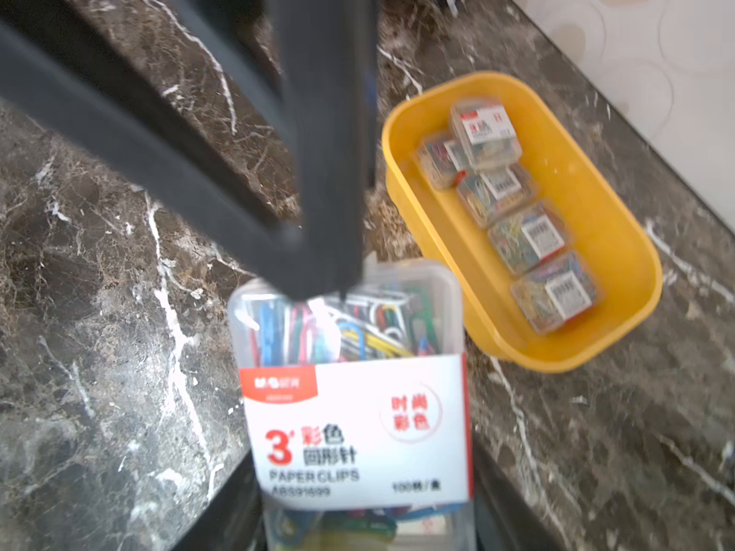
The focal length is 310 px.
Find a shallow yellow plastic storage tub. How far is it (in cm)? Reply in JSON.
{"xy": [612, 243], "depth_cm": 27.6}
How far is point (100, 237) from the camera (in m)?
0.290
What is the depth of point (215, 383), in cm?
26.0
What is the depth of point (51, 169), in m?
0.307
